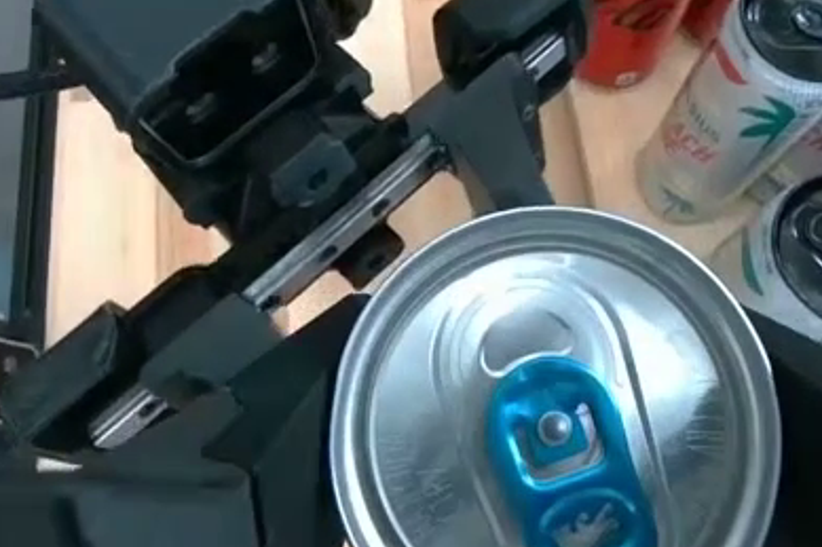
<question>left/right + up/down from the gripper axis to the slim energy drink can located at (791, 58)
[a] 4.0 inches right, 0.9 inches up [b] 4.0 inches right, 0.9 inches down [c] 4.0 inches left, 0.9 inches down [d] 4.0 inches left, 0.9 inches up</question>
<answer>[a]</answer>
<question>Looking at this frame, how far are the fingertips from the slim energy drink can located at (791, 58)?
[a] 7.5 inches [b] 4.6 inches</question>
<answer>[a]</answer>
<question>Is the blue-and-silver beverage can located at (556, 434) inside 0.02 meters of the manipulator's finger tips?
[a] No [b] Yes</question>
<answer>[a]</answer>
